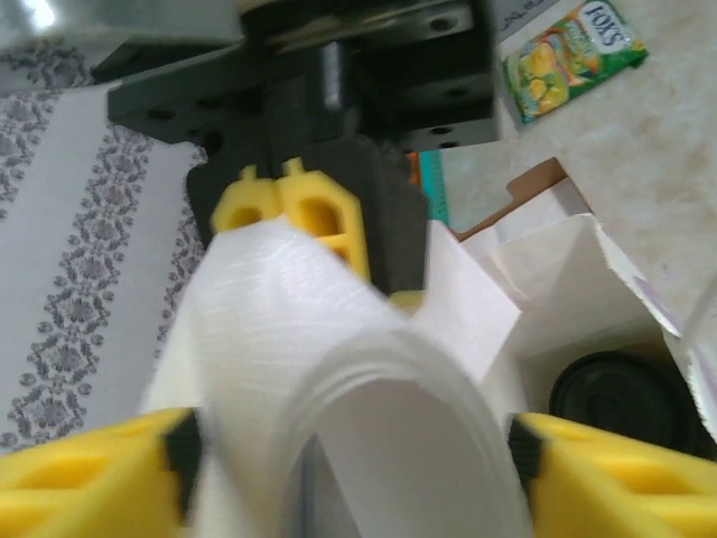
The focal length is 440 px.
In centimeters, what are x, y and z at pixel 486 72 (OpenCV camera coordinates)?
(3.3, -4.9, 10.7)

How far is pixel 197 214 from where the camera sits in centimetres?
11.6

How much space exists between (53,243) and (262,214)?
1.782 feet

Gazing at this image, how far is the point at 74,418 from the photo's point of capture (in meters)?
0.477

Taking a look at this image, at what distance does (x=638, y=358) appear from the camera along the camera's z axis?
11.71 inches

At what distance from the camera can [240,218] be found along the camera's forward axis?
114 millimetres

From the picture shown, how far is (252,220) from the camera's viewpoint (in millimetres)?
115

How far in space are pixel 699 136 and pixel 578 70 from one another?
0.538 feet

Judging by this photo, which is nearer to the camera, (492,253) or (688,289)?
(492,253)

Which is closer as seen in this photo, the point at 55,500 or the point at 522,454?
the point at 55,500

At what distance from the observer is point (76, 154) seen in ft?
1.958

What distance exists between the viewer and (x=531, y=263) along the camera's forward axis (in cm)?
23.2

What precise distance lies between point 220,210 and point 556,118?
55.8 cm

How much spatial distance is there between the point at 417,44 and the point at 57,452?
11.6cm

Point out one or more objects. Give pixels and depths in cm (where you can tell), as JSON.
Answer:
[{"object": "curled napkin", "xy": [336, 336]}, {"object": "round black lid", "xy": [622, 398], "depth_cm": 29.3}]

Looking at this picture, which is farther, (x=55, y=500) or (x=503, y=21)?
(x=503, y=21)

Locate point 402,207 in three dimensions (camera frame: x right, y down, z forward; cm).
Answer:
(1.3, -1.7, 11.4)

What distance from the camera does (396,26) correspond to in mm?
98
